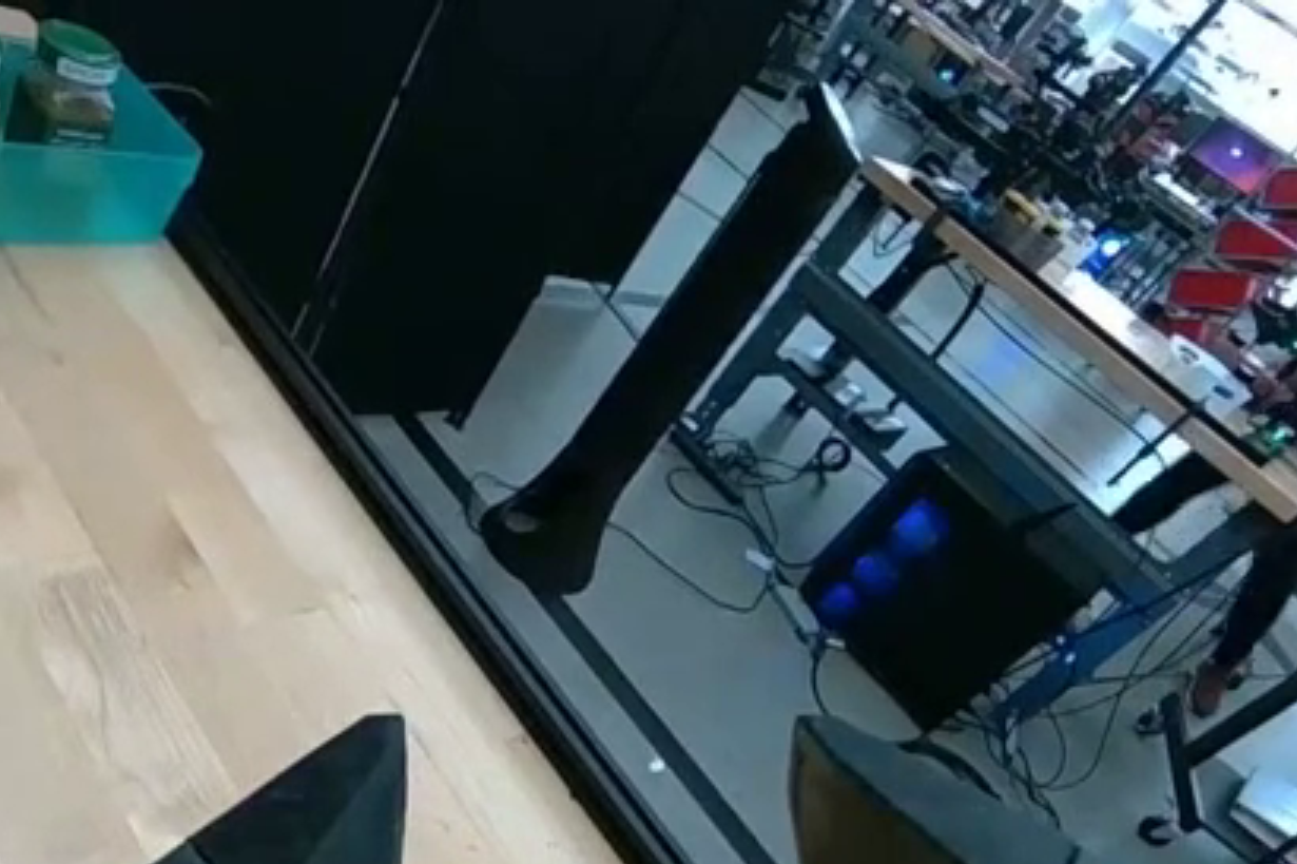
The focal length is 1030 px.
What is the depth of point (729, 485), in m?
2.741
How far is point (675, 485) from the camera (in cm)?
262.1
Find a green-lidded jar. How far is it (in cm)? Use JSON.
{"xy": [61, 112], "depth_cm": 57.6}
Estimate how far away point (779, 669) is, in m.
2.246
